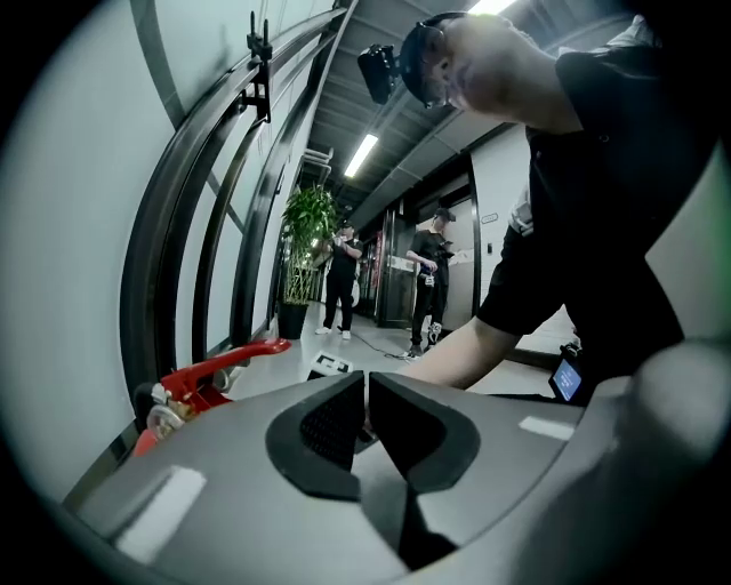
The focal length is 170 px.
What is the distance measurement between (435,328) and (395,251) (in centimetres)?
229.8

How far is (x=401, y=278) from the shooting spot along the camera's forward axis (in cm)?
355.8

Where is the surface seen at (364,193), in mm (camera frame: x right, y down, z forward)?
(21, -2481, 4079)

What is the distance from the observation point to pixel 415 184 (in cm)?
313.6

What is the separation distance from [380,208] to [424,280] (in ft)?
10.497

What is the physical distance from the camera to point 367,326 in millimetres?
3350

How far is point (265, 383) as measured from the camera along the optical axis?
825 mm

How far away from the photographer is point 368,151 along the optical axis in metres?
2.522

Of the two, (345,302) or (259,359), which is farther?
(345,302)

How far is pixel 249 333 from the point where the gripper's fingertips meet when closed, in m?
1.171

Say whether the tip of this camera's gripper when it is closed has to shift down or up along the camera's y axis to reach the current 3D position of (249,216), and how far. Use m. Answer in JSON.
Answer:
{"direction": "up", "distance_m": 0.498}

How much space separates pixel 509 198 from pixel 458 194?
3.615ft

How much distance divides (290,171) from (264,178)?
99.2 cm

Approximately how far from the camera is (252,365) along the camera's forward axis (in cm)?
99.7

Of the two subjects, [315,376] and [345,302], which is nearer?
[315,376]

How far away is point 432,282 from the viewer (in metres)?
1.624

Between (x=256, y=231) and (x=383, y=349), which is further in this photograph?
(x=383, y=349)

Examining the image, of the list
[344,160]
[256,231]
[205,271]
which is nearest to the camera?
[205,271]

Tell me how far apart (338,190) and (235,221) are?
397.8 cm

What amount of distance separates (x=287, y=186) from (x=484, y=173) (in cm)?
286.2

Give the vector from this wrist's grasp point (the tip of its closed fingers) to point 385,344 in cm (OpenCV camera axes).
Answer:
(25.6, 61.6, 195.9)

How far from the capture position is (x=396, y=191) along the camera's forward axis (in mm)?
3428

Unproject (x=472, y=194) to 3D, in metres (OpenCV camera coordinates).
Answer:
(1.737, -1.539, 2.301)

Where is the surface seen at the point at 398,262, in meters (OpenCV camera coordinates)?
(0.716, -0.598, 3.579)

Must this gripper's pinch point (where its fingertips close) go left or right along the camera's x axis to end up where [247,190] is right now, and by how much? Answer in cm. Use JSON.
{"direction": "left", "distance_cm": 64.0}

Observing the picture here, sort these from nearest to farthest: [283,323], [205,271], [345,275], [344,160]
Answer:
[205,271] → [283,323] → [345,275] → [344,160]

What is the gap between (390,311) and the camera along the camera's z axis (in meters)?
3.474
